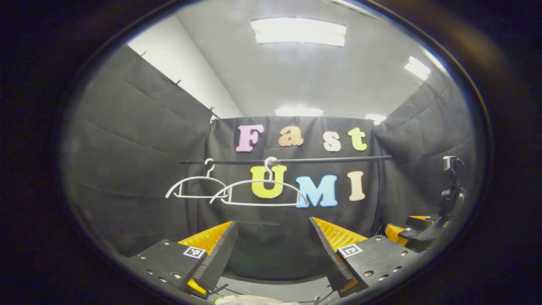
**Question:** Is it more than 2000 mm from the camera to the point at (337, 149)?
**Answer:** no

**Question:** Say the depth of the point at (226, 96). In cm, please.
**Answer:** 230.2 cm

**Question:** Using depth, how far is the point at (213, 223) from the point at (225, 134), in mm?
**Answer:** 1109 mm

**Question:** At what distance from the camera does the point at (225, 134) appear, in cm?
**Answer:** 149.4 cm

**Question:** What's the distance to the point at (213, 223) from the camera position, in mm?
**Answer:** 1075 mm

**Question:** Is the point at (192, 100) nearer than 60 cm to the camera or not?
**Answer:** no

